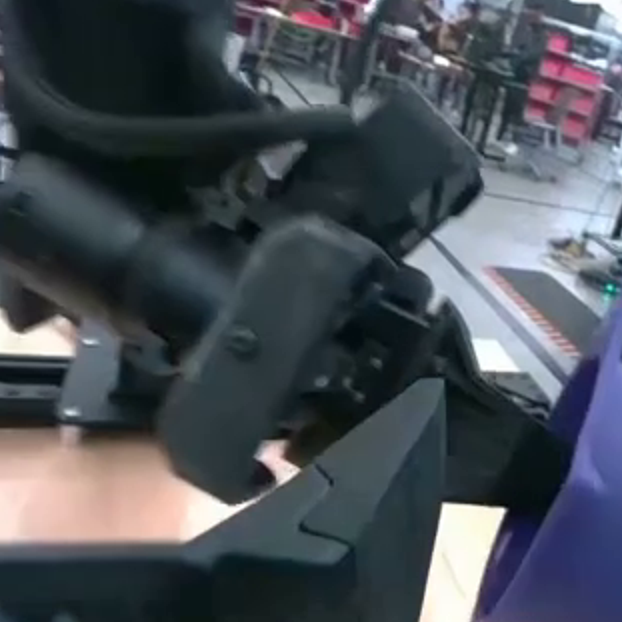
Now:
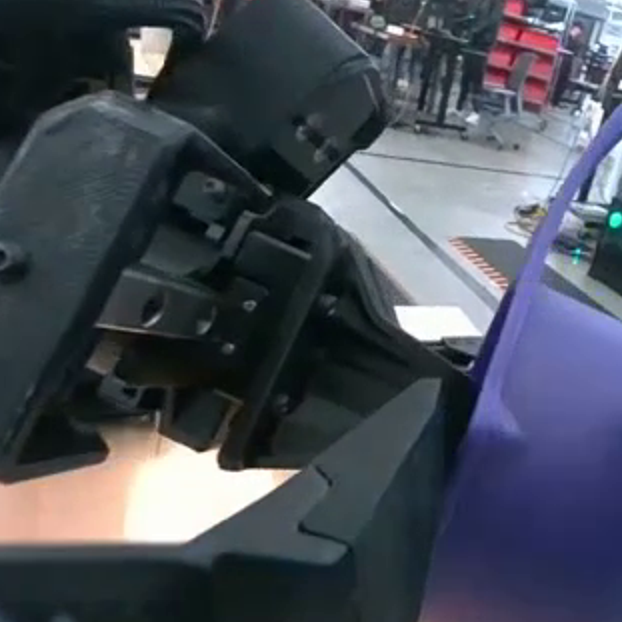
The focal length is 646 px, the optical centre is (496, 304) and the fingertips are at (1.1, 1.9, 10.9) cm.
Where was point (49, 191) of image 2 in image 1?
[275, 292]
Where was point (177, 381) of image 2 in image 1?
[311, 419]
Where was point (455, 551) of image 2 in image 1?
[538, 580]
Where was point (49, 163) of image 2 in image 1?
[276, 271]
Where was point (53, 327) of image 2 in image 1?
[275, 393]
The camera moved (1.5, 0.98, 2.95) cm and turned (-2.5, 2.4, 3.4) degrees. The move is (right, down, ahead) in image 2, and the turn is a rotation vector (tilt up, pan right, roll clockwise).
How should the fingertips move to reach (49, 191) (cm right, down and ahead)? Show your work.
Match in image 1: (275, 292)
Lens distortion: small
With the camera's turn undone = (275, 292) rotated by (2.5, -2.4, -3.4) degrees = (243, 278)
Parallax in x = 243 - 49 = 194 px
Pixels from centre = 243 - 496 = -253 px
Depth = (focal length · move right - pixels from centre · move ahead) / parallax = (646 · 1.5 - (-253) · 2.95) / 194 = (969 - (-746.35)) / 194 = 1715.35 / 194 = 8.8 cm
Right of the camera = (x - centre x) · depth / focal length = (49 - 496) · 8.8 / 646 = -6.1 cm
Down from the camera = (y - centre y) · depth / focal length = (191 - 304) · 8.8 / 646 = -1.5 cm
Offset = (right, down, depth) - fingertips = (-6.1, -1.5, 8.8) - (1.1, 1.9, 10.9) = (-7.2, -3.4, -2.1) cm
Is that point where the fingertips would close? no
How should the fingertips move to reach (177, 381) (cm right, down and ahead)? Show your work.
Match in image 1: (311, 419)
Lens distortion: small
With the camera's turn undone = (311, 419) rotated by (2.5, -2.4, -3.4) degrees = (289, 403)
Parallax in x = 289 - 177 = 112 px
Pixels from centre = 289 - 496 = -207 px
Depth = (focal length · move right - pixels from centre · move ahead) / parallax = (646 · 1.5 - (-207) · 2.95) / 112 = (969 - (-610.65)) / 112 = 1579.65 / 112 = 14.1 cm
Right of the camera = (x - centre x) · depth / focal length = (177 - 496) · 14.1 / 646 = -7.0 cm
Down from the camera = (y - centre y) · depth / focal length = (381 - 304) · 14.1 / 646 = 1.7 cm
Offset = (right, down, depth) - fingertips = (-7.0, 1.7, 14.1) - (1.1, 1.9, 10.9) = (-8.1, -0.2, 3.2) cm
Is that point where the fingertips would close? no
